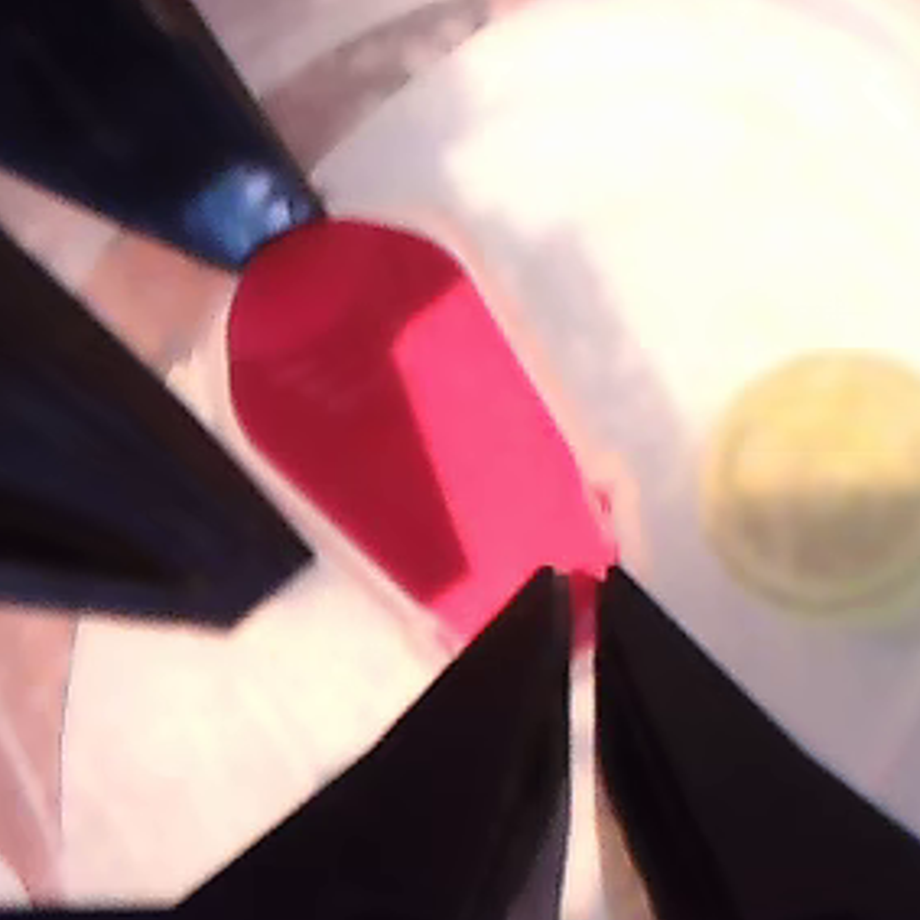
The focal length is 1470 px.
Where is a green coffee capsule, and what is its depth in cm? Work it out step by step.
Location: (837, 479)
Opposite edges: (807, 615), (860, 351)
Apparent size = sqrt((860 - 807)**2 + (615 - 351)**2) = 269 px
True size ~ 3.6 cm
Depth = focal length * true size / apparent size = 1470 * 3.6 / 269 = 19.7 cm
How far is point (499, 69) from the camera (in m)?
0.228
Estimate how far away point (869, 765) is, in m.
0.172
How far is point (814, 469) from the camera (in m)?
0.190
